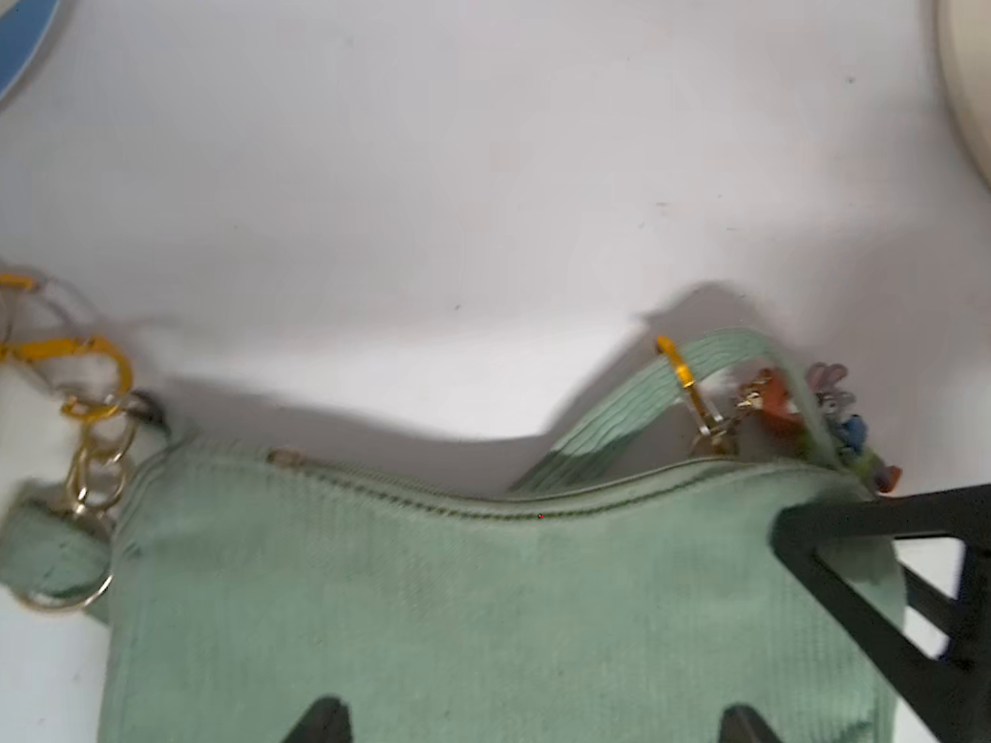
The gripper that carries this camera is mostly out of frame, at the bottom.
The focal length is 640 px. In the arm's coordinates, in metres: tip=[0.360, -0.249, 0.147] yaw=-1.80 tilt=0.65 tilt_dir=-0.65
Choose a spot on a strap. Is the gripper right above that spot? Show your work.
Strap: at (585, 452)
Where the gripper would land: (435, 582)
Error right in the picture ≈ 0.057 m
Error up in the picture ≈ 0.037 m
Picture right, in the arm's axes = (cos(yaw), sin(yaw)) = (cos(-1.80), sin(-1.80)) = (-0.227, -0.974)
Picture up, in the arm's axes = (-sin(yaw), cos(yaw)) = (0.974, -0.227)
Move = error right × picture right + error up × picture up = 0.057 × (-0.227, -0.974) + 0.037 × (0.974, -0.227) = (0.023, -0.064) m
Goal = tip + move = (0.360, -0.249) + (0.023, -0.064) = (0.383, -0.313) m
Distance to move = √(0.023² + (-0.064)²) = 0.068 m
Lined up (within 0.02 m)? 0.068 ≥ 0.02, so no
